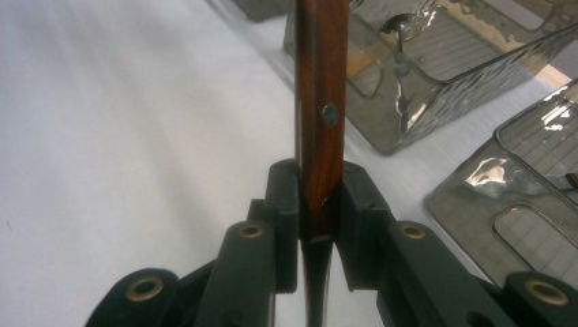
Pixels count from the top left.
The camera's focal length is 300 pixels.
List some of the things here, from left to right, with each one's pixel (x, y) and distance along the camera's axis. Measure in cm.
1. clear gray plastic basket: [416, 67]; 17.4 cm
2. clear gray plastic basket: [511, 206]; 15.8 cm

